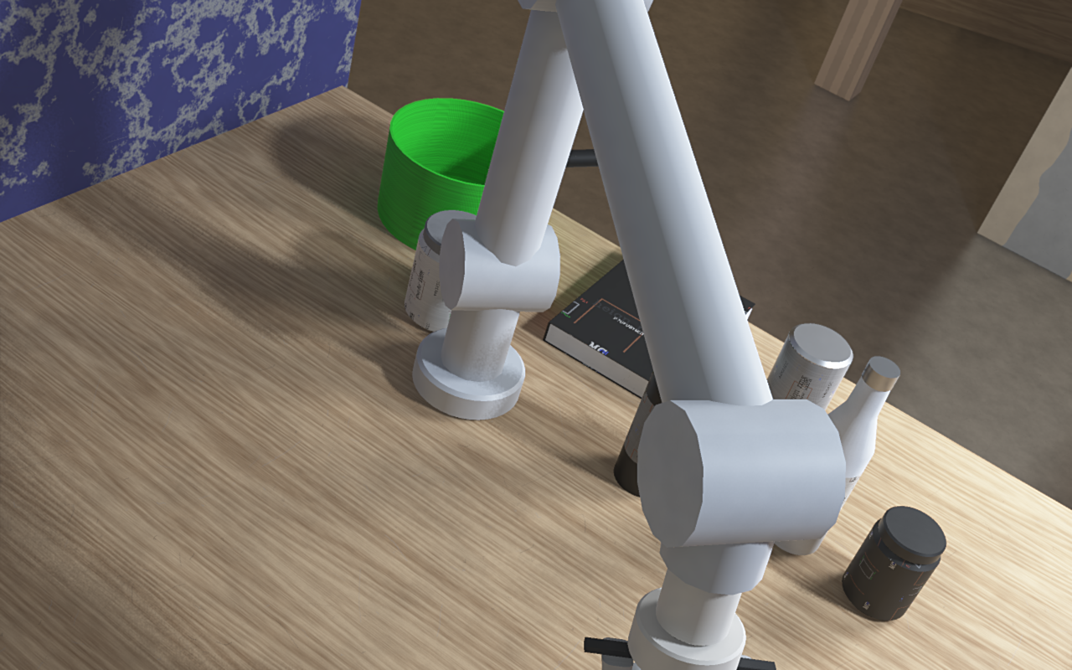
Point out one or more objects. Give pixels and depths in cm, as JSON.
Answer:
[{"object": "can", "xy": [810, 365], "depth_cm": 130.7}]

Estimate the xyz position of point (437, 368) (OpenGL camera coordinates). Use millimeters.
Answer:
(-102, -34, -1256)

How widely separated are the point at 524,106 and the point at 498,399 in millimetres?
330

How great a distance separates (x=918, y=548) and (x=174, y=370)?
2.434 ft

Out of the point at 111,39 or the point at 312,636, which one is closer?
the point at 312,636

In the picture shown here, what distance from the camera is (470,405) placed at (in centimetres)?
124.2

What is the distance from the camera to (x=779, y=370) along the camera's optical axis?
4.404 ft

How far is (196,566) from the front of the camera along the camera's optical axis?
3.396ft

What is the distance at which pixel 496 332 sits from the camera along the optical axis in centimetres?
121.5

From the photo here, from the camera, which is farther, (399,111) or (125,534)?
(399,111)

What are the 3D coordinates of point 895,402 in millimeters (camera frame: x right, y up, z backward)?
(772, -145, -2590)

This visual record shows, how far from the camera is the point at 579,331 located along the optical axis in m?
1.375

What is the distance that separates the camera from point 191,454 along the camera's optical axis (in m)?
1.131

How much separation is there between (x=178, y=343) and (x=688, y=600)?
678 millimetres

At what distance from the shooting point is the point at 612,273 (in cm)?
148.1

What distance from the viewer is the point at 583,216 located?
112.60 inches

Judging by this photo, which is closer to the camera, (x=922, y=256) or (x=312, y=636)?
(x=312, y=636)

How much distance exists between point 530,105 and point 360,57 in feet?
7.414
